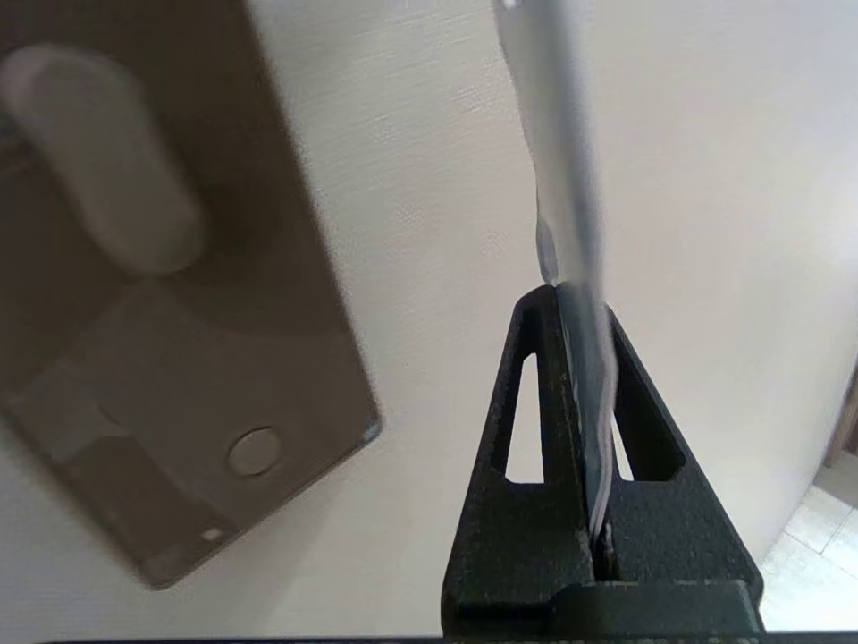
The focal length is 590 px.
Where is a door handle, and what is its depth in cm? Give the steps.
Pixel: (99, 161)
Edge pixels: (62, 185), (156, 121)
Apparent span = √((156 - 62)² + (185 - 121)²) = 114 px
Real span ≈ 2.4 cm
Distance = focal length · real span / apparent span = 590 · 2.4 / 114 = 12.4 cm
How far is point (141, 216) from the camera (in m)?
0.138
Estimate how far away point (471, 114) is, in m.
0.231
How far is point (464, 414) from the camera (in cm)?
29.1
